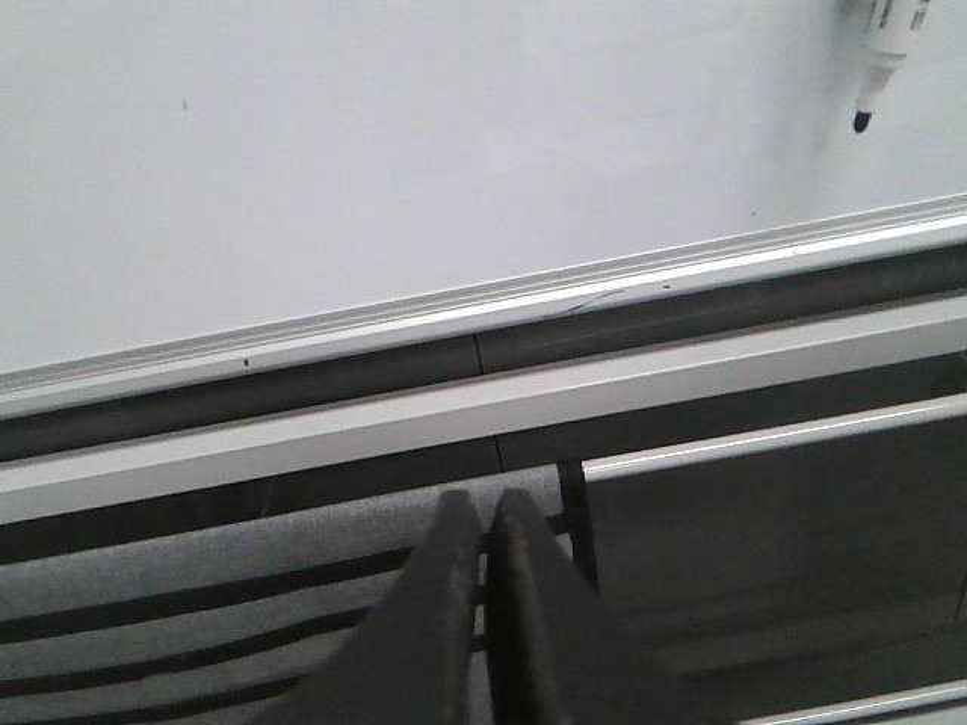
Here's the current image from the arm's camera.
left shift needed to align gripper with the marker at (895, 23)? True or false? False.
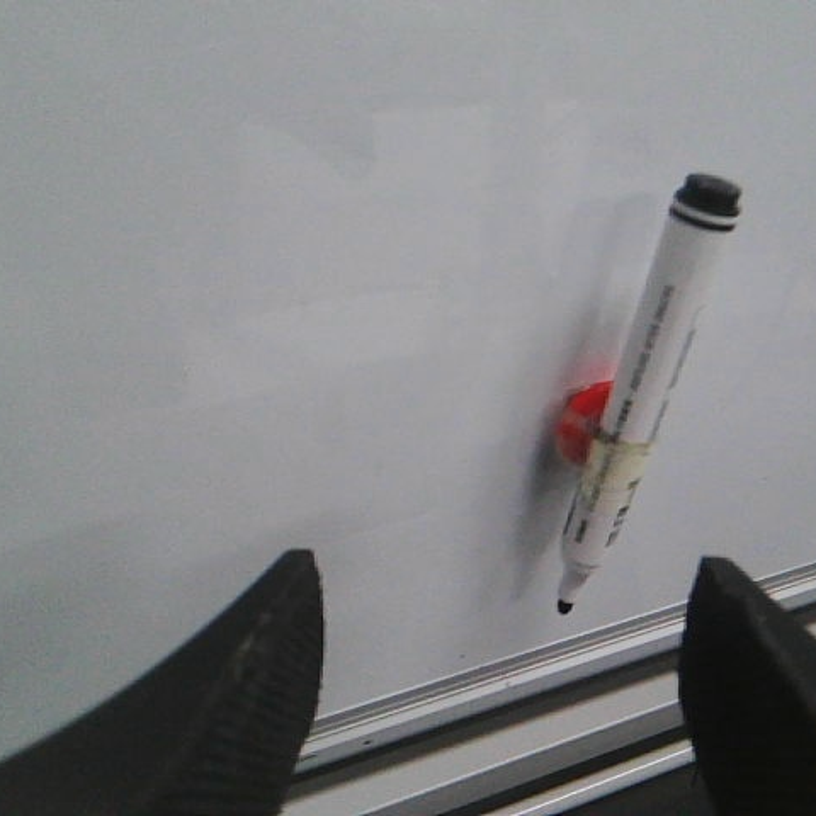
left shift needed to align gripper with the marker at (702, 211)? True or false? False.
